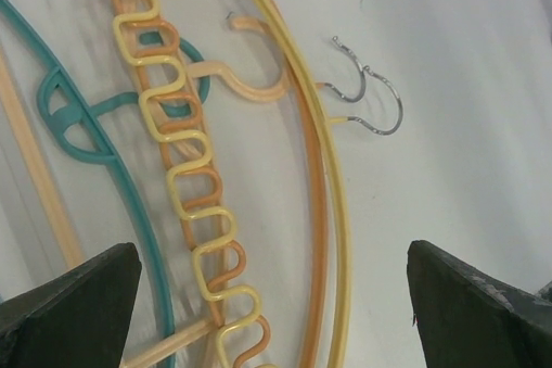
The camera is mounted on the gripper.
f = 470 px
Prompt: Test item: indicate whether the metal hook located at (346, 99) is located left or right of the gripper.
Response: right

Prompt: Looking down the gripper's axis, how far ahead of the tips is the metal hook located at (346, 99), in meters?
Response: 0.217

